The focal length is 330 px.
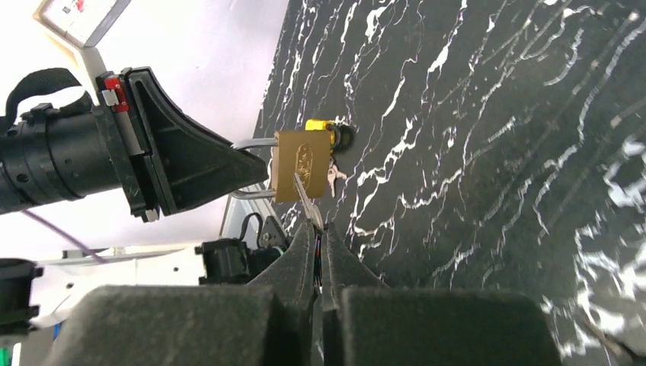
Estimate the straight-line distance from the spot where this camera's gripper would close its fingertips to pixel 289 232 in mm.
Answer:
426

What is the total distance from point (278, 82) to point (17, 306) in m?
0.492

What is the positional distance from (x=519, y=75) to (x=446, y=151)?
8.7 centimetres

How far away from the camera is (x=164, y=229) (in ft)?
2.619

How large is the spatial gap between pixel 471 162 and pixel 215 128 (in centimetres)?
56.4

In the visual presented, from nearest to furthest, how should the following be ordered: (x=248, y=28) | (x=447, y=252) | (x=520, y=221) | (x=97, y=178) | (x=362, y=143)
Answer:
(x=97, y=178) → (x=520, y=221) → (x=447, y=252) → (x=362, y=143) → (x=248, y=28)

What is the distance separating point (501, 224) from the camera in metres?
0.271

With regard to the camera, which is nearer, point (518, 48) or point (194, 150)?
point (194, 150)

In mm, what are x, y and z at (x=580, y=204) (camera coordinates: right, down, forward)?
(178, 13, 226)

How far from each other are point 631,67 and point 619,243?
11.2 cm

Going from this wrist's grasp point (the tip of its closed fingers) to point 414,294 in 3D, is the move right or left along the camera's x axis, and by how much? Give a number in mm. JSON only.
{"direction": "right", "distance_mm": 17}

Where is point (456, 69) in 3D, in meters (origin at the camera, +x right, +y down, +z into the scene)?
(0.125, -0.110, 0.309)

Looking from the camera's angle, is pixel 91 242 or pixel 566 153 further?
pixel 91 242

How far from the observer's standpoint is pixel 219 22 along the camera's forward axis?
1.954 feet

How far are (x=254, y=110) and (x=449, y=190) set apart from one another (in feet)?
1.689

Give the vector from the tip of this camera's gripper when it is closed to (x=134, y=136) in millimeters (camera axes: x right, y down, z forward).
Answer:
(-114, -49, 62)

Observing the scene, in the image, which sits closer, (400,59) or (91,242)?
(400,59)

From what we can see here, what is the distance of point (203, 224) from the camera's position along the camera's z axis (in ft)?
2.772

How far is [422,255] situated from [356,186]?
126 mm

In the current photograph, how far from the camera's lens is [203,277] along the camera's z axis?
0.470m

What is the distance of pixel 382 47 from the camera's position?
1.286ft

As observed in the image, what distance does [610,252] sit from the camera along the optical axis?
213 millimetres

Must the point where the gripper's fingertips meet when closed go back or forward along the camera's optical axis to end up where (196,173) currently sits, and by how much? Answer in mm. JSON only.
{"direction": "forward", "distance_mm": 99}

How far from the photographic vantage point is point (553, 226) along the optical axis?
240mm

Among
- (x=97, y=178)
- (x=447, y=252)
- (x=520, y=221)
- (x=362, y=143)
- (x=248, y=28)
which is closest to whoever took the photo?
(x=97, y=178)

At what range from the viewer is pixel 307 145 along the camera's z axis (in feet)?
0.949

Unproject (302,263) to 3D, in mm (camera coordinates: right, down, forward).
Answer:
(-6, 22, 96)
